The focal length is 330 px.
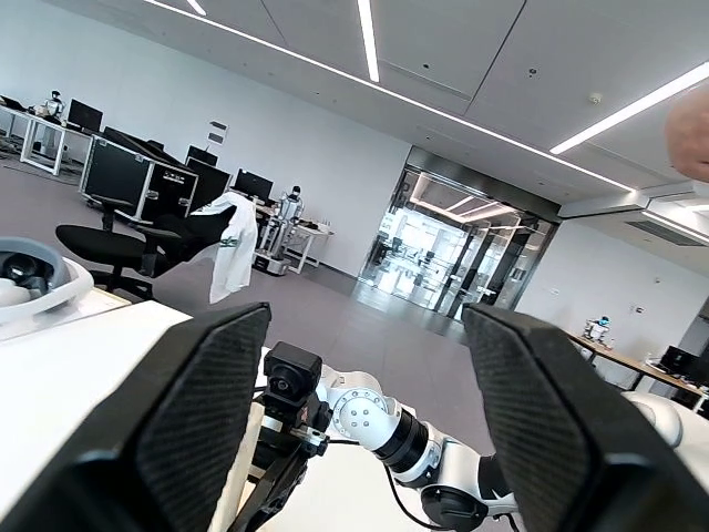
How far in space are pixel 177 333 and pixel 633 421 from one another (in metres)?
0.081

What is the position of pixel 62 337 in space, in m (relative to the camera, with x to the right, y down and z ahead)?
(-0.500, 0.078, 0.560)

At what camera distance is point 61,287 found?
57.9 cm

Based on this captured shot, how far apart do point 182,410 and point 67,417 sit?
0.517 meters

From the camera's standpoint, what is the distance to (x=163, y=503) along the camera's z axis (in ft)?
0.180

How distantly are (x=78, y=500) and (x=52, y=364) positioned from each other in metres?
0.619

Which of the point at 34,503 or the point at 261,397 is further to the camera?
the point at 261,397

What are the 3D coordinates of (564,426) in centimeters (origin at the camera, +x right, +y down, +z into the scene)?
(3.2, 2.2, 5.3)

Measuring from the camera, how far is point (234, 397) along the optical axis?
7.8cm

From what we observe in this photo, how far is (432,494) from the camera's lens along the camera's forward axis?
0.338 metres

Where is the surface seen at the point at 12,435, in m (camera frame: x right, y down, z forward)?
(-0.393, 0.162, 0.369)

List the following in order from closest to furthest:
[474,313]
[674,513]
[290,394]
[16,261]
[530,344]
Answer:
[674,513]
[530,344]
[474,313]
[290,394]
[16,261]

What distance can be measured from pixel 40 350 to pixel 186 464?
64.6 cm

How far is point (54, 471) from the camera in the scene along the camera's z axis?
0.045m

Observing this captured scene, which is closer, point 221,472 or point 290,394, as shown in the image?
point 221,472

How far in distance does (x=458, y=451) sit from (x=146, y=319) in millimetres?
672

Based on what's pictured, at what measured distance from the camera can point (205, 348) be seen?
0.216 ft

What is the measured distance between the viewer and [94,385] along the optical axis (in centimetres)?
49.0

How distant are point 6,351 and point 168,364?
0.644 meters

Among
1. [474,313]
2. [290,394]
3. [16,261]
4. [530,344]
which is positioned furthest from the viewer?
[16,261]

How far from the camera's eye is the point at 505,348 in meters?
0.072

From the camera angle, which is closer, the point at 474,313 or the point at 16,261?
the point at 474,313

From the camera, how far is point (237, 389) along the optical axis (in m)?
0.079
